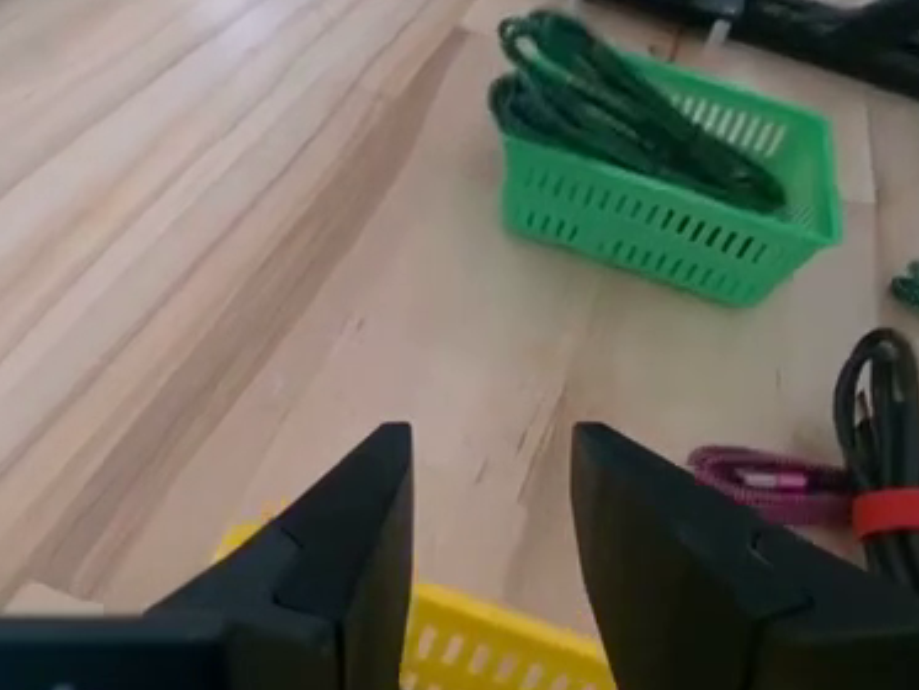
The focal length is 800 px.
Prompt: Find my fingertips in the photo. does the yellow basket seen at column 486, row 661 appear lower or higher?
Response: Lower

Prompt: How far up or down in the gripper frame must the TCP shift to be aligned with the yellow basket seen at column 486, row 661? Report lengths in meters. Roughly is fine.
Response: Down 0.09 m

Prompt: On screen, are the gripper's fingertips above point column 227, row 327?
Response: No

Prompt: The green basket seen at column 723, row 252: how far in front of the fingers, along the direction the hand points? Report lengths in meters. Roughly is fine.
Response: 0.24 m

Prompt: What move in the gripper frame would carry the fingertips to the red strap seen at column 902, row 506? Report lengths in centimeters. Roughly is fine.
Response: Right 15 cm, down 9 cm, forward 13 cm

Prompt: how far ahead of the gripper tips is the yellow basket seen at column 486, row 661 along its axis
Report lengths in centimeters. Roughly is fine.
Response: 6 cm

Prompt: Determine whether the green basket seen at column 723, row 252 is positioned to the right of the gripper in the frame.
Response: Yes

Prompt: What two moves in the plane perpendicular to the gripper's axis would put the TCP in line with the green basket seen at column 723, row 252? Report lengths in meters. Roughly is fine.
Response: Right 0.12 m, down 0.03 m

